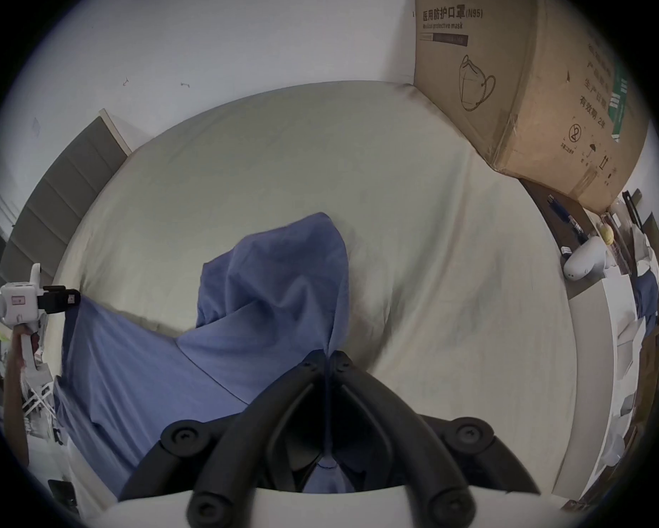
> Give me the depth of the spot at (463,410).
~10.9 centimeters
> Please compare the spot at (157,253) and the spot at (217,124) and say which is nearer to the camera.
the spot at (157,253)
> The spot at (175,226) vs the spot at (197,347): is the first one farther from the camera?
yes
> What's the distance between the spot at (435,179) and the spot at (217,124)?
~57.9 centimeters
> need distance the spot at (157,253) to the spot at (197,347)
~16.3 centimeters
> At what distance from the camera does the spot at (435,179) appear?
~22.6 centimeters
